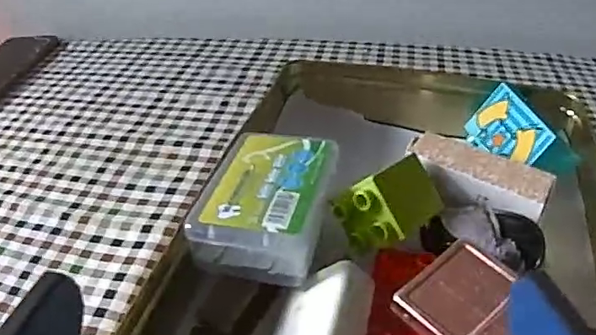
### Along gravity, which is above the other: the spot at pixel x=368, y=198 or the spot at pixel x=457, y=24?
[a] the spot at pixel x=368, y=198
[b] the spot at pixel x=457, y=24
a

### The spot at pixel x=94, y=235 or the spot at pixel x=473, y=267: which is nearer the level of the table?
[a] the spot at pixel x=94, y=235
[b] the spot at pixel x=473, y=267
a

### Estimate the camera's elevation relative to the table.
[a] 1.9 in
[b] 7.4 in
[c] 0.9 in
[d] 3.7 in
b

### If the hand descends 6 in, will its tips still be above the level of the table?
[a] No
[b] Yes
a

